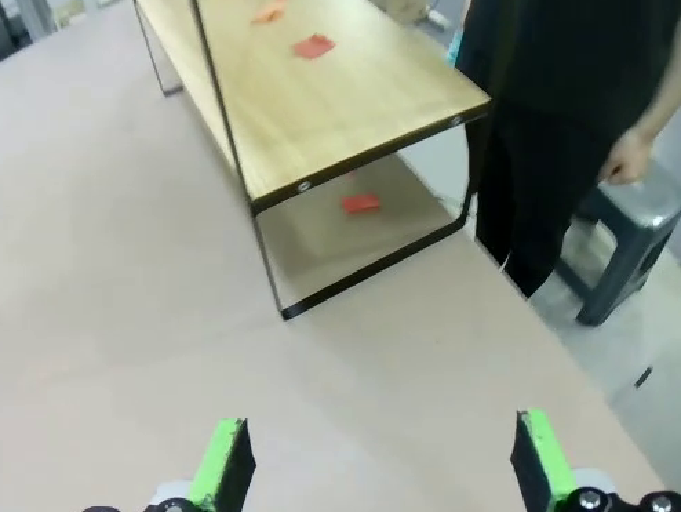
Depth of the spot at pixel (608, 275) from the viewer, in centimeters? Roughly is fine. Reply in plain English. -> About 116 centimeters.
What's farther from the viewpoint: the spot at pixel (196, 301) or the spot at pixel (594, 341)? Reply in plain English. -> Farther: the spot at pixel (594, 341)
What's the front-to-back distance from the spot at pixel (466, 406) to the spot at pixel (236, 202), relative to the camera, in centimeters? Roughly is fine. Reply in plain English. -> Roughly 13 centimeters farther from the camera.
For this image, is the spot at pixel (295, 474) less than 20 centimeters away from the camera? -> No
